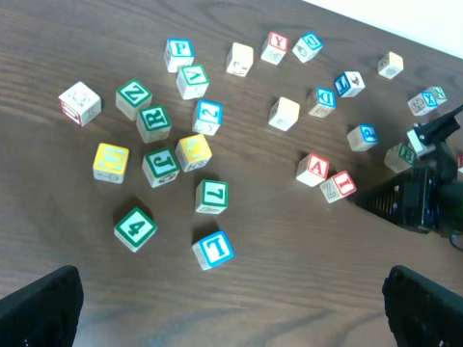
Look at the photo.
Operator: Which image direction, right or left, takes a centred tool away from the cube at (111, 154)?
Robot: Right
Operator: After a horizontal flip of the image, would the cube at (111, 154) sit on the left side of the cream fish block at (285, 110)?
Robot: No
